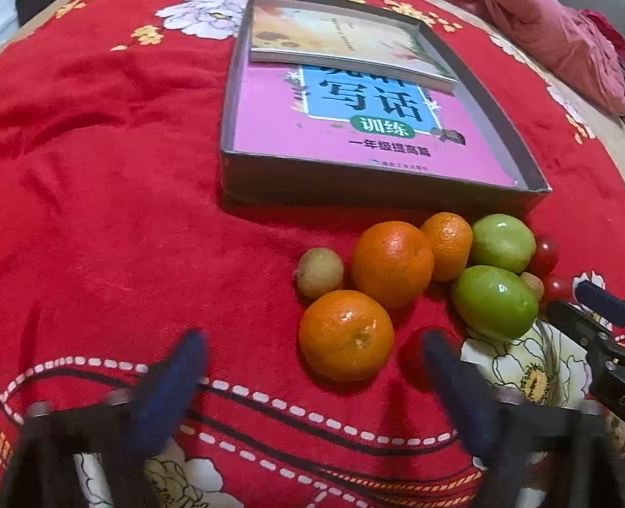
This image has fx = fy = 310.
Could you tell me how far apart point (326, 41) and point (235, 502) really are? Round it.
35 cm
Which is nearer in depth, point (394, 199) or point (235, 502)?
point (235, 502)
What distance separates point (470, 29) from the camera? Round it.
37 cm
Depth comparison between point (326, 41) and point (114, 111): which is farther?
point (326, 41)
i need the depth for point (332, 252)
Round it.
15 cm
quick q: point (191, 248) under 7 cm from the cam? Yes or no?
no
